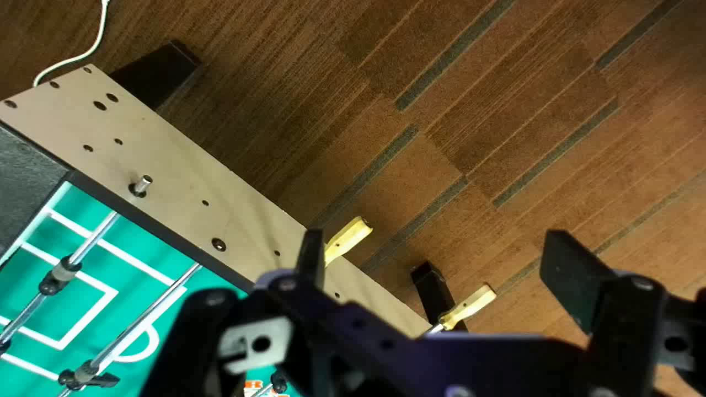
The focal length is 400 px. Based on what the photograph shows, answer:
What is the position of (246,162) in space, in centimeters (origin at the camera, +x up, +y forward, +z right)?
(13.5, 145.9, -39.7)

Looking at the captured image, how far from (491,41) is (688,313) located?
1416 mm

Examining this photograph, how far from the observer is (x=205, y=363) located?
0.085 metres

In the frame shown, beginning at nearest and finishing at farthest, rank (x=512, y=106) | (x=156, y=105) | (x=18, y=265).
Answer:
(x=18, y=265)
(x=156, y=105)
(x=512, y=106)

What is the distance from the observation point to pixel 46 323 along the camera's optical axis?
0.719m

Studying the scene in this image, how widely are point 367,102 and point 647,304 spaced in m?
1.354

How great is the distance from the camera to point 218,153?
4.699 feet

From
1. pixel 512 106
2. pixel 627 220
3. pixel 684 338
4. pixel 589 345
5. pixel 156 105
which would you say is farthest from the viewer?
pixel 627 220

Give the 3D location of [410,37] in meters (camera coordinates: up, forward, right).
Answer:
(0.530, 1.322, 0.177)

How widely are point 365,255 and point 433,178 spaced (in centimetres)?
43.2

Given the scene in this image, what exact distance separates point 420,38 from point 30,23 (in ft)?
3.867

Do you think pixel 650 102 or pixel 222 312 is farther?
pixel 650 102

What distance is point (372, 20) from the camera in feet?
4.217

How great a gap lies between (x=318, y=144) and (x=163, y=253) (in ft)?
2.827

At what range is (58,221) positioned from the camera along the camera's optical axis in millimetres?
619

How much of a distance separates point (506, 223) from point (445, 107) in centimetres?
60.8

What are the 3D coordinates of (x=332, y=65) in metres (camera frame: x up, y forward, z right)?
(0.443, 1.339, -0.079)

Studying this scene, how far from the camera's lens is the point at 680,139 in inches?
64.22

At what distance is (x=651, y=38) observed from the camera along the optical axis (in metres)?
1.415

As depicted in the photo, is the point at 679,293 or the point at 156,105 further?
the point at 679,293

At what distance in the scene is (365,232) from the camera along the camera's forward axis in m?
0.668

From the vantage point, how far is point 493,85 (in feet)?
4.701

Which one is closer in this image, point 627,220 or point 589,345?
point 589,345
